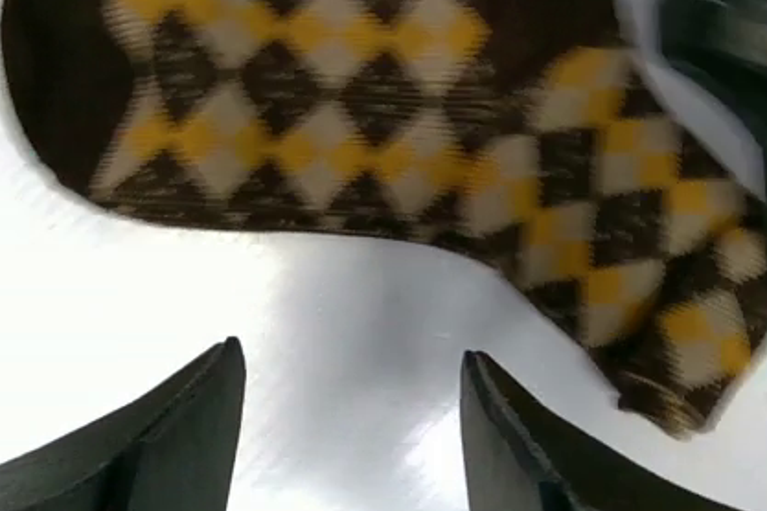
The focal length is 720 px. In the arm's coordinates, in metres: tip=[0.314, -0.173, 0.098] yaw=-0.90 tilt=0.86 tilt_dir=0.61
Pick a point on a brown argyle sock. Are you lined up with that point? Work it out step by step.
Brown argyle sock: pixel (469, 113)
Going straight down, the gripper lands at: (345, 326)
Offset right in the picture ~ 0.038 m
Offset up in the picture ~ 0.068 m
Picture right, in the arm's axes = (cos(yaw), sin(yaw)) = (cos(-0.90), sin(-0.90)) = (0.622, -0.783)
Picture up, in the arm's axes = (-sin(yaw), cos(yaw)) = (0.783, 0.622)
Move = offset right * picture right + offset up * picture up = 0.038 * (0.622, -0.783) + 0.068 * (0.783, 0.622) = (0.077, 0.013) m
New position = tip + move = (0.314, -0.173) + (0.077, 0.013) = (0.391, -0.160) m
Distance to move = sqrt(0.077**2 + 0.013**2) = 0.078 m
Lined up (within 0.02 m)? 0.078 >= 0.02, so no
